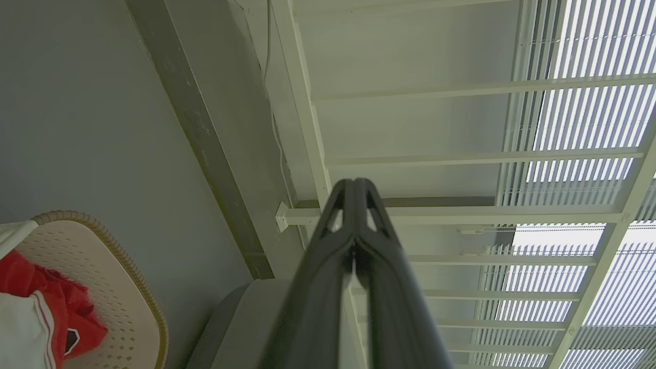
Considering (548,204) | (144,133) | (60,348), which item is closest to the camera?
(60,348)

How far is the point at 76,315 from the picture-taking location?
42.5 centimetres

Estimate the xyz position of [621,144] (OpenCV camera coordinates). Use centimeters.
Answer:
(76.7, -10.5, 81.0)

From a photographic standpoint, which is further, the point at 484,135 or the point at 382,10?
the point at 484,135

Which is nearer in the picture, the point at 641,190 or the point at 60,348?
the point at 60,348

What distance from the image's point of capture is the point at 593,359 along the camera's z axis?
1422mm

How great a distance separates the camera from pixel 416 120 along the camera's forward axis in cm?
102.7

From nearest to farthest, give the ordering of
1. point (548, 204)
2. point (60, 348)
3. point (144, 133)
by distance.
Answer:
point (60, 348) < point (144, 133) < point (548, 204)

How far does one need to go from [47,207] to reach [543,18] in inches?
39.87

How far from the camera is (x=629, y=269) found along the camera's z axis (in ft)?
3.645

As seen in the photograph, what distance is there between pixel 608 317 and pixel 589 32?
3.820 feet

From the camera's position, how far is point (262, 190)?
0.931 metres

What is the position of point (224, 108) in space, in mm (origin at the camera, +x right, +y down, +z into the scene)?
(-234, -173, 747)

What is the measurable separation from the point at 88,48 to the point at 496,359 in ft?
5.450

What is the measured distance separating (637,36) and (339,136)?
0.816 meters

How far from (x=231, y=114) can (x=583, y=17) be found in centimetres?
85.1

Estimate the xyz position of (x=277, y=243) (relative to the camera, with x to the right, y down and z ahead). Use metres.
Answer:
(-0.154, 0.181, 1.029)

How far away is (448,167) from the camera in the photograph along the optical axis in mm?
1074

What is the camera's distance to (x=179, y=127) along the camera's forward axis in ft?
2.322

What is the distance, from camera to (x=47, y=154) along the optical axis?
0.446m

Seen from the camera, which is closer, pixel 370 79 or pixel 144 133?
pixel 144 133

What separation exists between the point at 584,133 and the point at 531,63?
0.237 metres

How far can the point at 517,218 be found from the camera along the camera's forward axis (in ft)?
2.972
